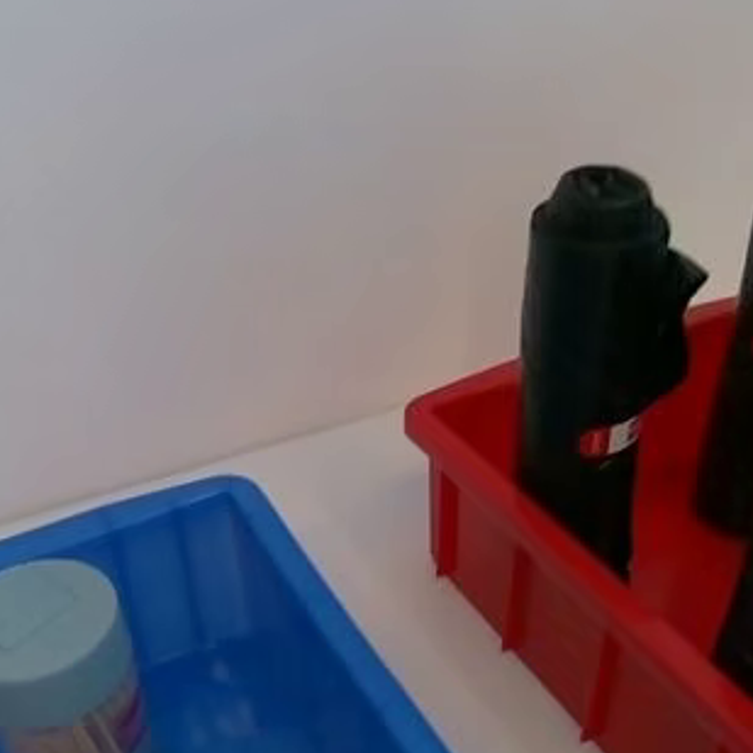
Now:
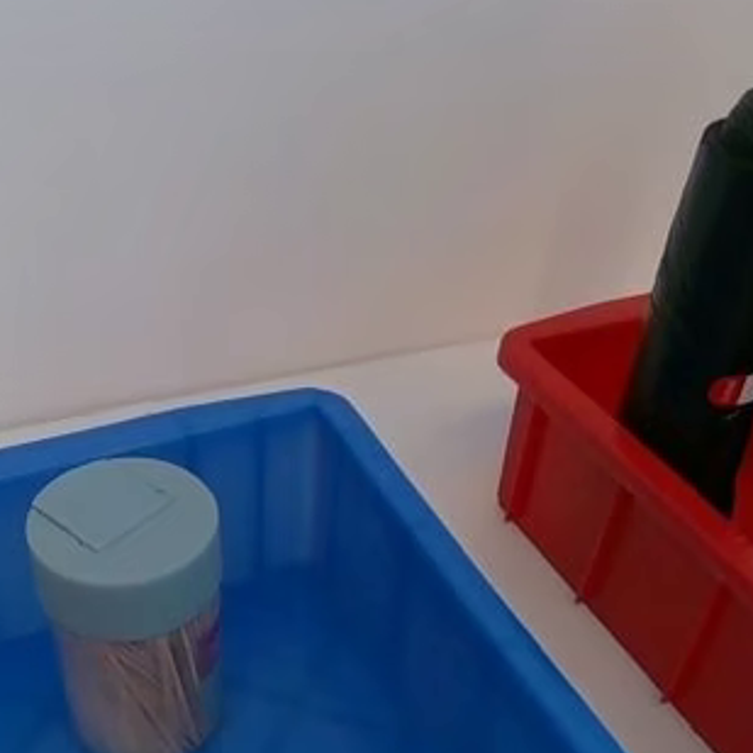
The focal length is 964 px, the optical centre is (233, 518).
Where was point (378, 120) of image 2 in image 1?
[285, 216]
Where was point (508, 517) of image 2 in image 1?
[440, 573]
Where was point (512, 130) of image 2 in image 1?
[417, 208]
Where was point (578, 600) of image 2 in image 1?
[505, 649]
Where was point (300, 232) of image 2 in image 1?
[228, 324]
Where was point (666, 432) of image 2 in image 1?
[552, 486]
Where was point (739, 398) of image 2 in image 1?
[609, 448]
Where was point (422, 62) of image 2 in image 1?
[318, 159]
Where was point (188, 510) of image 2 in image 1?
[90, 606]
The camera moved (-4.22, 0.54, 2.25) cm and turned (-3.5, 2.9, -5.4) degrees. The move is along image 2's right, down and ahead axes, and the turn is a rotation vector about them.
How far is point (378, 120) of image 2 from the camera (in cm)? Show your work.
Same point in image 1: (285, 216)
Lens distortion: small
Without the rotation = (285, 216) rotated by (3.5, -2.9, 5.4) degrees = (268, 155)
Disparity in x = 268 - 378 = -110 px
Pixels from centre = 268 - 233 = 35 px
Depth = (focal length * move right - pixels from centre * move ahead) / disparity = (964 * (-4.22) - 35 * 2.25) / (-110) = (-4068.08 - 78.75) / (-110) = -4146.83 / (-110) = 37.7 cm
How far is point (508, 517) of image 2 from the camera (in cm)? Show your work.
Same point in image 1: (440, 573)
Lens distortion: small
Without the rotation = (440, 573) rotated by (3.5, -2.9, 5.4) degrees = (386, 531)
Disparity in x = 386 - 508 = -122 px
Pixels from centre = 386 - 233 = 153 px
Depth = (focal length * move right - pixels from centre * move ahead) / disparity = (964 * (-4.22) - 153 * 2.25) / (-122) = (-4068.08 - 344.25) / (-122) = -4412.33 / (-122) = 36.2 cm
